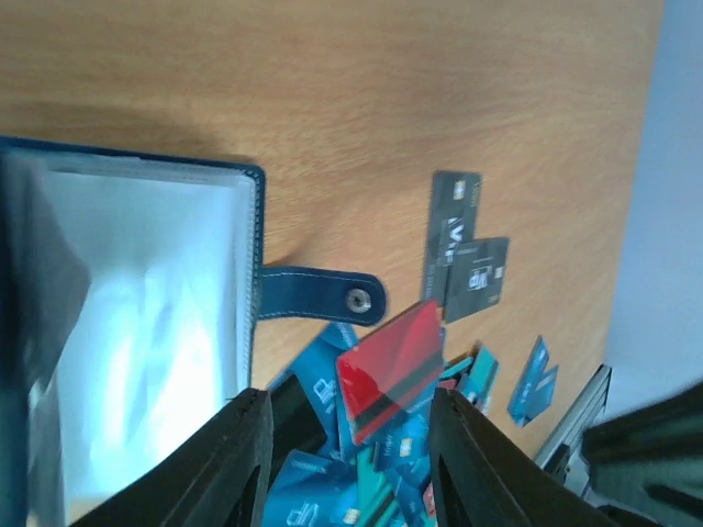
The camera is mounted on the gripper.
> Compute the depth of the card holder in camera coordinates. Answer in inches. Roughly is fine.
~5 in
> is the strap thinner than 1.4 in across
yes
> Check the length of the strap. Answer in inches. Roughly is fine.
~2 in
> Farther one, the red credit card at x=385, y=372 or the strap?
the red credit card
